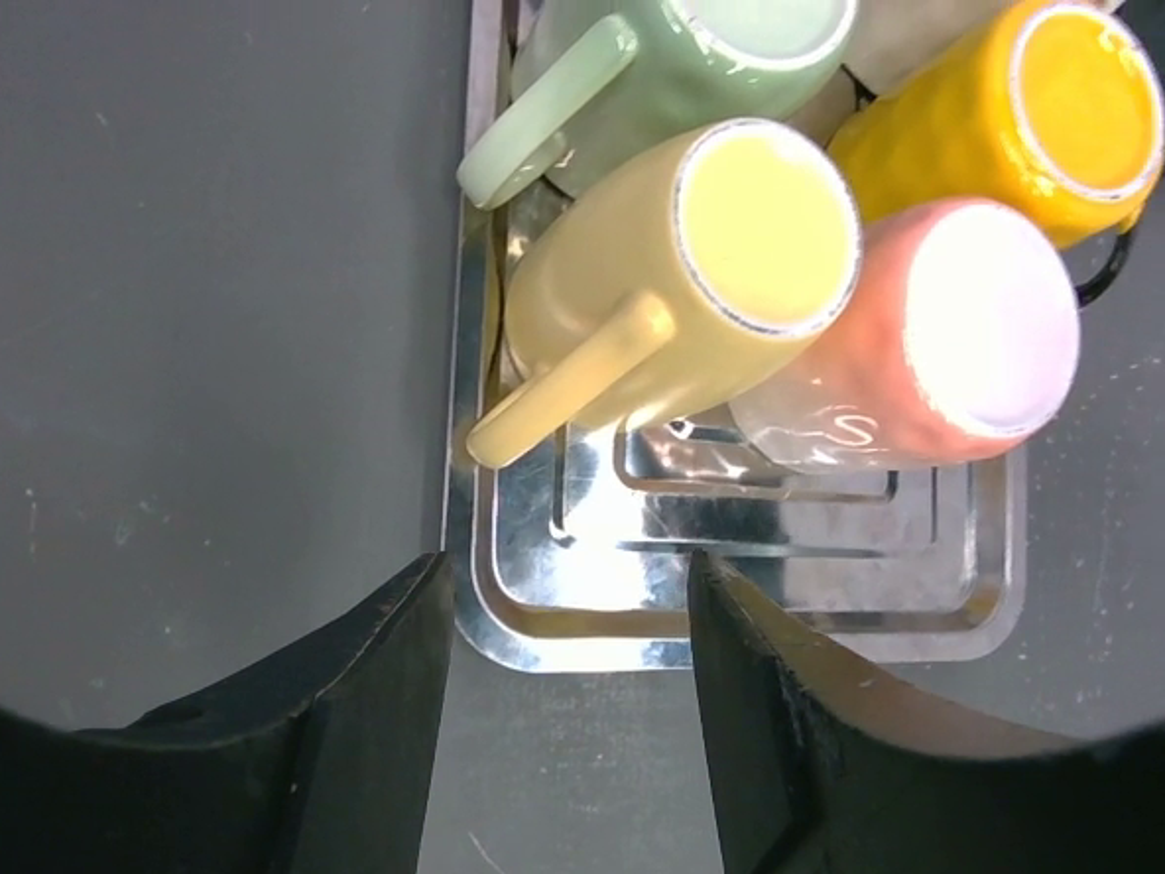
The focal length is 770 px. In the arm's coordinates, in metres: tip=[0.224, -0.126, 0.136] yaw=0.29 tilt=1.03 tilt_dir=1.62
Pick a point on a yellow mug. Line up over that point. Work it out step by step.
Yellow mug: at (703, 264)
Going straight down, the gripper lands at: (443, 567)
Gap right in the picture ≈ 0.038 m
Gap up in the picture ≈ 0.072 m
Picture right, in the arm's axes = (cos(yaw), sin(yaw)) = (cos(0.29), sin(0.29)) = (0.958, 0.286)
Picture up, in the arm's axes = (-sin(yaw), cos(yaw)) = (-0.286, 0.958)
Move = gap right × picture right + gap up × picture up = 0.038 × (0.958, 0.286) + 0.072 × (-0.286, 0.958) = (0.016, 0.080) m
Goal = tip + move = (0.224, -0.126) + (0.016, 0.080) = (0.240, -0.046) m
Distance to move = √(0.016² + 0.080²) = 0.082 m
Already lined up (within 0.02 m)? 0.082 ≥ 0.02, so no
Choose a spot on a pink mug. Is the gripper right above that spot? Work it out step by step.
Pink mug: at (949, 359)
Going straight down, the gripper lands at: (443, 567)
Gap right in the picture ≈ 0.129 m
Gap up in the picture ≈ 0.061 m
Picture right, in the arm's axes = (cos(yaw), sin(yaw)) = (cos(0.29), sin(0.29)) = (0.958, 0.286)
Picture up, in the arm's axes = (-sin(yaw), cos(yaw)) = (-0.286, 0.958)
Move = gap right × picture right + gap up × picture up = 0.129 × (0.958, 0.286) + 0.061 × (-0.286, 0.958) = (0.106, 0.095) m
Goal = tip + move = (0.224, -0.126) + (0.106, 0.095) = (0.330, -0.031) m
Distance to move = √(0.106² + 0.095²) = 0.142 m
Lined up (within 0.02 m)? 0.142 ≥ 0.02, so no
